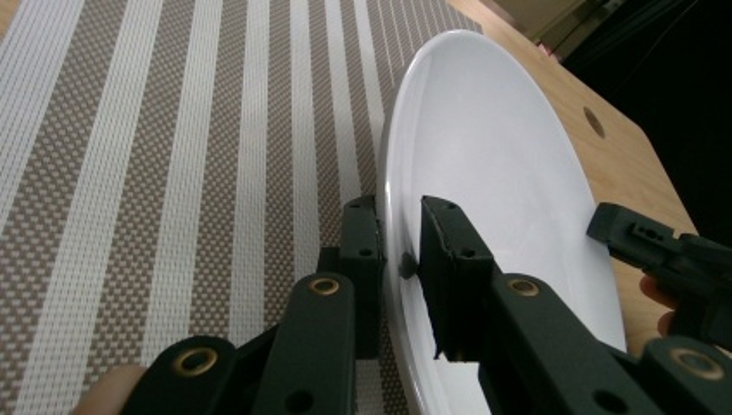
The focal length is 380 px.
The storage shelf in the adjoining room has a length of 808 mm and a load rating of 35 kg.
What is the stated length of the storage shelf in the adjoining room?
808 mm

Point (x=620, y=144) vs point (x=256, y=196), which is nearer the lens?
Closer: point (x=256, y=196)

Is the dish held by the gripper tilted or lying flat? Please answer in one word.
Tilted

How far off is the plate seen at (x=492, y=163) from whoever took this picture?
20 centimetres, roughly.

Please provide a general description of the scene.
A black gripper holds a smooth white plate by its rim above a striped woven mat. The mat rests on a light wooden surface, and part of another black gripper is visible at the right. The background in the upper right is dark.

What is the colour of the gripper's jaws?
The jaws of the gripper are black.

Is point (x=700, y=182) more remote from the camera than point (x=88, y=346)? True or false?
True

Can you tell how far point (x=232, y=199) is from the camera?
It's 13 centimetres away.

